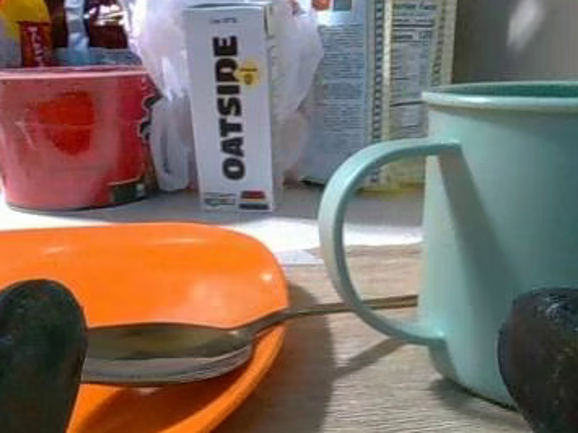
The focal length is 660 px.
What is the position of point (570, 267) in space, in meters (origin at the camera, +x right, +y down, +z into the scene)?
(0.064, 0.012, 0.155)

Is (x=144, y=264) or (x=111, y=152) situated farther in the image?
(x=111, y=152)

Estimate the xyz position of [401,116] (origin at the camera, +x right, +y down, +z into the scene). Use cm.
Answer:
(6.9, -6.1, 42.3)

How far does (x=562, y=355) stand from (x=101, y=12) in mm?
462

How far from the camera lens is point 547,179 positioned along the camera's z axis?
0.501 feet

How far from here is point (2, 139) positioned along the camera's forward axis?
38.9 centimetres

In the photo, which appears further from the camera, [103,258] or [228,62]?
[228,62]

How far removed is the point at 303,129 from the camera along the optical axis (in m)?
0.423

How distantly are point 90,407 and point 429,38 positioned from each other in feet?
1.095

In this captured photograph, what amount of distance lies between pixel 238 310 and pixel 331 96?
0.232 m

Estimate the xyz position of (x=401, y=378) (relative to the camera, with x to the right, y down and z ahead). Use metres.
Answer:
(0.031, 0.046, 0.186)

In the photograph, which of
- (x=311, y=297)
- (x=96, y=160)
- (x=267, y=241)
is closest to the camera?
(x=311, y=297)

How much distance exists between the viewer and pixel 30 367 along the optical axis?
2.93 inches

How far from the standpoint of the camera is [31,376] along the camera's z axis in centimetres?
7.5

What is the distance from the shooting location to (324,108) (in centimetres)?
42.1

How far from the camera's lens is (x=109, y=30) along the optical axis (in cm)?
48.2

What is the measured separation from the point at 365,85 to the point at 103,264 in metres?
0.210

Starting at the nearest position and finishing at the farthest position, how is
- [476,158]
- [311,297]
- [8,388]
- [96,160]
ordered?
[8,388]
[476,158]
[311,297]
[96,160]

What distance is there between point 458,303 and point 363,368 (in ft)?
0.113

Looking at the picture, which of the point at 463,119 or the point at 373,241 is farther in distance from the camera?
the point at 373,241

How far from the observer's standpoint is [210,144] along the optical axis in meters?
0.383

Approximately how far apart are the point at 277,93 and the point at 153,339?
0.795 ft

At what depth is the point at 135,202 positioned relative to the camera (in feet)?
1.352
